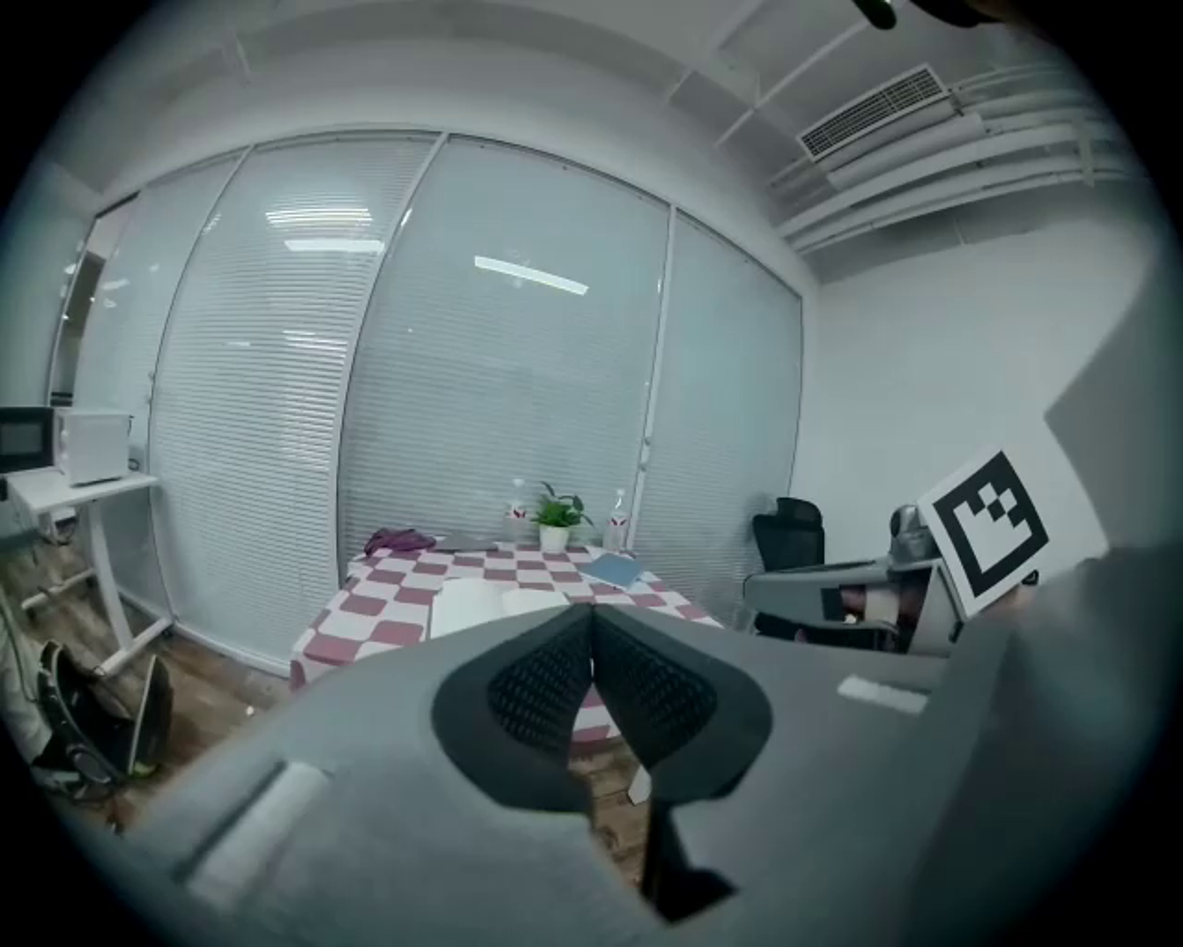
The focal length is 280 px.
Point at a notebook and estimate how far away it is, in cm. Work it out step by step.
Pixel: (614, 570)
Opposite edges: (590, 562), (636, 577)
Span in the image = sqrt((636 - 590)^2 + (577 - 562)^2) = 48 px
Physical span: about 14.7 cm
Depth = focal length * physical span / span in the image = 280 * 14.7 / 48 = 85.8 cm
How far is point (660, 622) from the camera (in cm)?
9.1
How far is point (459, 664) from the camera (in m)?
0.061
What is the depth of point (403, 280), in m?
0.738
